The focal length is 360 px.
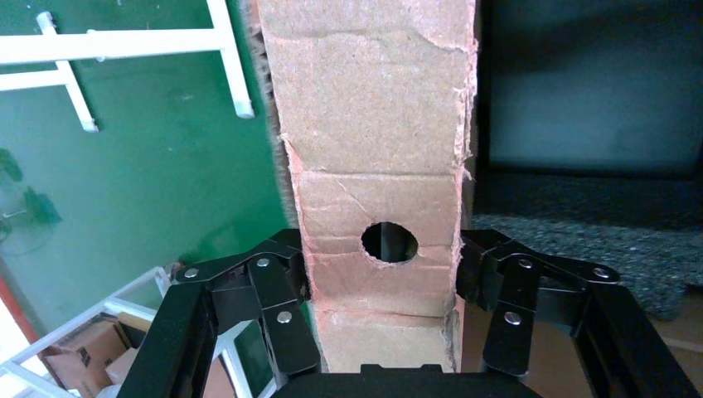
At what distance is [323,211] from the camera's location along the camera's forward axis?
0.12 meters

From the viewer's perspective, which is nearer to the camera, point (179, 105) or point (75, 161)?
point (179, 105)

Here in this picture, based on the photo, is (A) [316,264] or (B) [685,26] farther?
(B) [685,26]

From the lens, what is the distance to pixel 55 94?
160.1 centimetres

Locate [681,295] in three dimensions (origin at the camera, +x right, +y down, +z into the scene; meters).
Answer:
(0.242, 0.068, 0.263)

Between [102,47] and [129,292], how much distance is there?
1202 mm

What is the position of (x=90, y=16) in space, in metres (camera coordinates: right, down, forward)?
(-0.924, -0.659, 1.262)

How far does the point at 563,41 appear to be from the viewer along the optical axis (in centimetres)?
29.6

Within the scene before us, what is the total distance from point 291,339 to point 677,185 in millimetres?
354

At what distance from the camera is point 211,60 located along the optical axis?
1124 mm

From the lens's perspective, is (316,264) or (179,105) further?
(179,105)

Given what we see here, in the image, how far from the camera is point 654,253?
25.7cm

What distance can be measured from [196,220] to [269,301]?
5.458 feet

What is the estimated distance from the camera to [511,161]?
355mm

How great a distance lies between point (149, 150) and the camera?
59.31 inches

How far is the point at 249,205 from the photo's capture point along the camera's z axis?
1.41 meters

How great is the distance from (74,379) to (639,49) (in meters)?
1.94
